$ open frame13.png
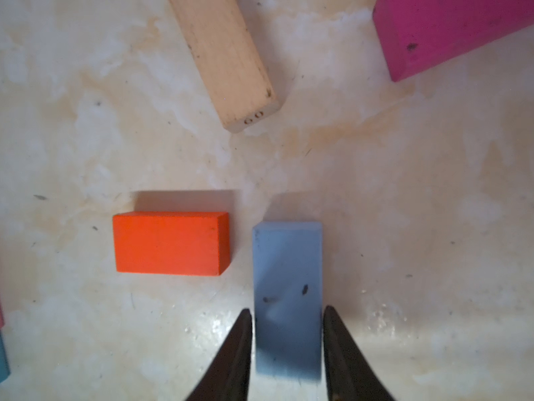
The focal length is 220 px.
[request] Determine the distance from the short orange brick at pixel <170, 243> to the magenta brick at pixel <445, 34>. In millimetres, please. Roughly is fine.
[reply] Approx. 131 millimetres.
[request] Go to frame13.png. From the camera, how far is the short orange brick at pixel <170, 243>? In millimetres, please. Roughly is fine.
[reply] Approx. 103 millimetres.
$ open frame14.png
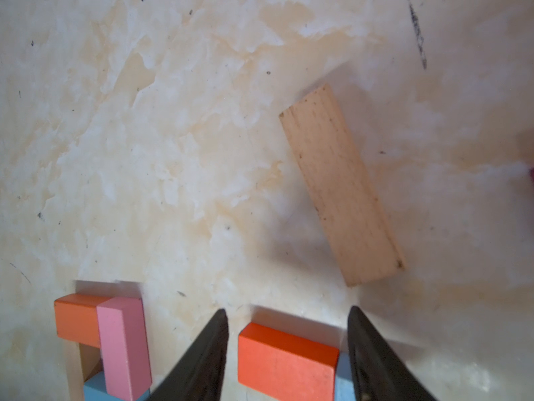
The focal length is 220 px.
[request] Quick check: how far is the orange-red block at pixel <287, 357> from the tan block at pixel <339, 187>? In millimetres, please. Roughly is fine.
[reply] Approx. 78 millimetres.
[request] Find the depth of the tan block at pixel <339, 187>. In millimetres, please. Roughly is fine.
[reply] Approx. 89 millimetres.
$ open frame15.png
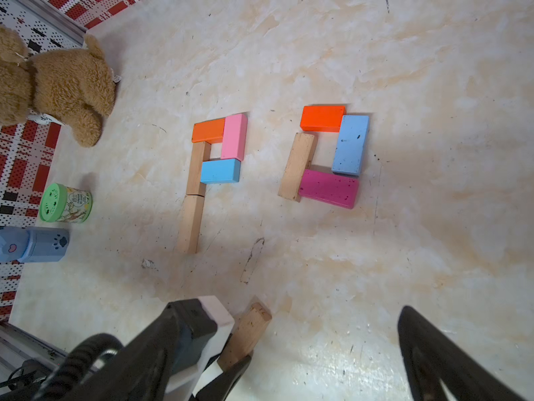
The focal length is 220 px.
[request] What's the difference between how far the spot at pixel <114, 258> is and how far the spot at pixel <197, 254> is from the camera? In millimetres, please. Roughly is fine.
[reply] Approx. 84 millimetres.
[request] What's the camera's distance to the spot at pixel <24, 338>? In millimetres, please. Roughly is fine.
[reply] Approx. 489 millimetres.
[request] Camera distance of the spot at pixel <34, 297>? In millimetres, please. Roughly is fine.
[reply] Approx. 503 millimetres.
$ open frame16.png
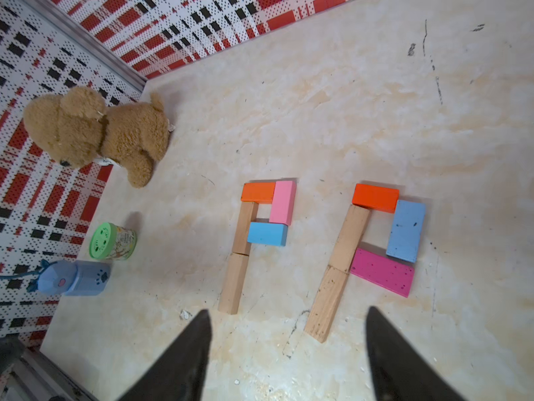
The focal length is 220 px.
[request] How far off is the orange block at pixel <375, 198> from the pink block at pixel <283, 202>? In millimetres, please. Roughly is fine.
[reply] Approx. 123 millimetres.
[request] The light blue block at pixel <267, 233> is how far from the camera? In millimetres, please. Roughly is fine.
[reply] Approx. 322 millimetres.
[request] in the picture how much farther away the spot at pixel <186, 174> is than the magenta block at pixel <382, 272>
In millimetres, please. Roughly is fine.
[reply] Approx. 246 millimetres.
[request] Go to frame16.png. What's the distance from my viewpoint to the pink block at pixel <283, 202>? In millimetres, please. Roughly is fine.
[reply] Approx. 325 millimetres.
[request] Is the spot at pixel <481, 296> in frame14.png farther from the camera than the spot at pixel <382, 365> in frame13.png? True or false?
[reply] False.
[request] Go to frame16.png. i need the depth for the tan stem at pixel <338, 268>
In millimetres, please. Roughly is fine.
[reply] Approx. 260 millimetres.
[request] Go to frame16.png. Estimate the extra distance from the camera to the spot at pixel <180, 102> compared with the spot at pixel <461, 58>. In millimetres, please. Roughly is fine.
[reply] Approx. 314 millimetres.
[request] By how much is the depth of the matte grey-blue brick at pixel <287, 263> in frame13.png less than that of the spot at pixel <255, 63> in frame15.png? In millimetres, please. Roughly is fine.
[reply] 250 millimetres.
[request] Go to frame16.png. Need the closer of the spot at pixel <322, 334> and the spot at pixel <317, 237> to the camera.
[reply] The spot at pixel <322, 334>.
